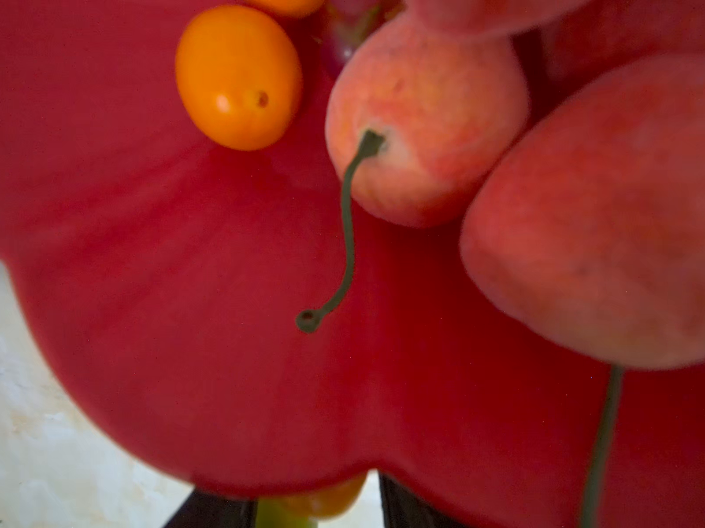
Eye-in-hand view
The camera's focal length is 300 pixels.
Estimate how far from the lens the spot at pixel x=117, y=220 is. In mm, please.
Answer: 71 mm or so.
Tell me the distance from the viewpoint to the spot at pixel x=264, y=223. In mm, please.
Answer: 87 mm or so.
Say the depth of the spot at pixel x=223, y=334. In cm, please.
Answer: Around 7 cm.
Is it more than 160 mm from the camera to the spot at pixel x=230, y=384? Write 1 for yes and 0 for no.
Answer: 0
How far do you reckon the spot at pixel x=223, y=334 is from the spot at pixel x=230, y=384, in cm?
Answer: It comes to 1 cm.
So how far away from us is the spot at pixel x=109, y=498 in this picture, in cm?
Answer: It's roughly 13 cm from the lens.
